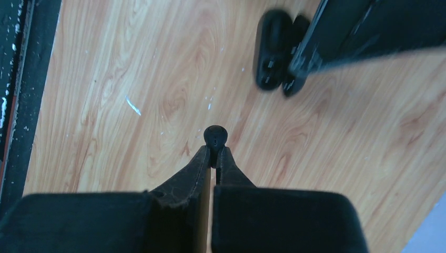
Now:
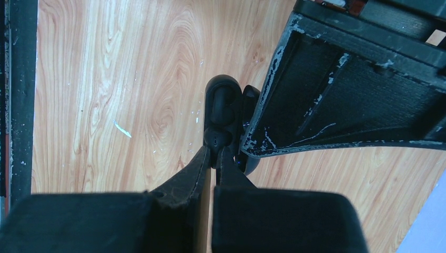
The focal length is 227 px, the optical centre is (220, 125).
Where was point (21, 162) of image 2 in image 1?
[24, 127]
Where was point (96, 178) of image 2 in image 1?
[99, 153]
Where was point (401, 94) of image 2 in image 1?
moved
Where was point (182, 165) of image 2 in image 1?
[187, 152]
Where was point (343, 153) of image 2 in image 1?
[348, 160]
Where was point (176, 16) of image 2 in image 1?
out of view
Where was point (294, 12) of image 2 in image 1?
moved
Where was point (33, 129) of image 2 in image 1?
[42, 94]
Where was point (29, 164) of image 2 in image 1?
[32, 130]
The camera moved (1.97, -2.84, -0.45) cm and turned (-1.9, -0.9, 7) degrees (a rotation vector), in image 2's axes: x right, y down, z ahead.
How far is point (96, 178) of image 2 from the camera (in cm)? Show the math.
Same point in image 1: (99, 153)
Lens distortion: small
Without the rotation = (99, 153) rotated by (1.9, 0.9, -7) degrees = (108, 159)
Shift in y = 159 - 178 = -19 px
Pixels from centre = 159 - 125 = 34 px
Depth = (focal length * move down - pixels from centre * move ahead) / shift = (227 * (-2.84) - 34 * (-0.45)) / (-19) = (-644.68 - (-15.3)) / (-19) = -629.38 / (-19) = 33.1 cm
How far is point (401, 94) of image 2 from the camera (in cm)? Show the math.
Same point in image 1: it moved, so can't triangulate
Depth ~ 8.2 cm
